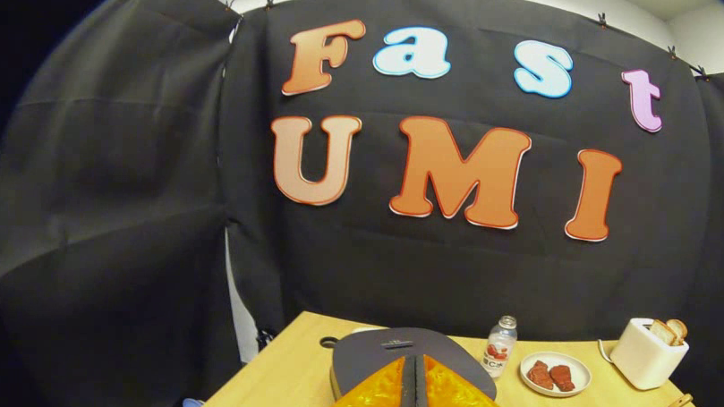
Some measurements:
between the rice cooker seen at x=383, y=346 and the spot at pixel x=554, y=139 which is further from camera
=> I think the spot at pixel x=554, y=139.
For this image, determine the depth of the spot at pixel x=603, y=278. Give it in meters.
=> 0.613 m, roughly.
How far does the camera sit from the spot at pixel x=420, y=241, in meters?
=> That's 0.770 m.
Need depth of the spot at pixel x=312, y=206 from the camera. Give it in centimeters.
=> 87.5 cm.
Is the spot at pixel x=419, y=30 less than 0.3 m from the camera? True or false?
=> false
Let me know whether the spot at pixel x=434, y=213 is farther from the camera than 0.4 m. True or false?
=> true
